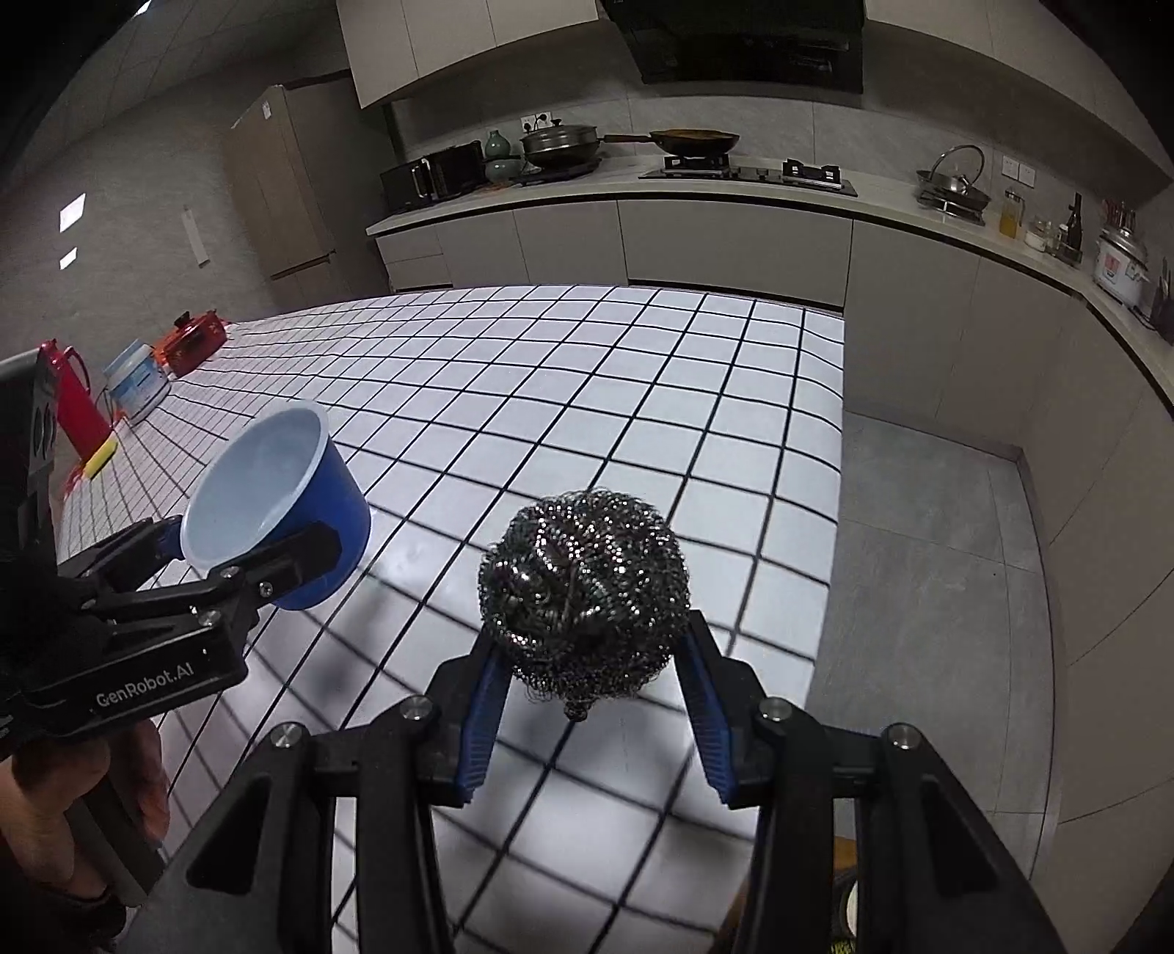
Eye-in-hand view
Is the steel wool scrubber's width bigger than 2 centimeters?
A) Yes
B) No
A

